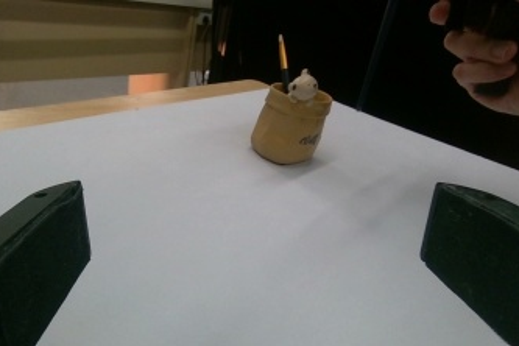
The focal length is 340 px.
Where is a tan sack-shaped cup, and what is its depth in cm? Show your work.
Position in the image: (292, 120)
Edge pixels: (275, 163), (299, 102)
Apparent size = √((299 - 275)² + (163 - 102)²) = 66 px
Real size ≈ 7.2 cm
Depth = focal length × real size / apparent size = 340 × 7.2 / 66 = 37.1 cm
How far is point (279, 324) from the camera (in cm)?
20.8
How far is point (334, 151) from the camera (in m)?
0.456
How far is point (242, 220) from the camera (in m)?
0.292
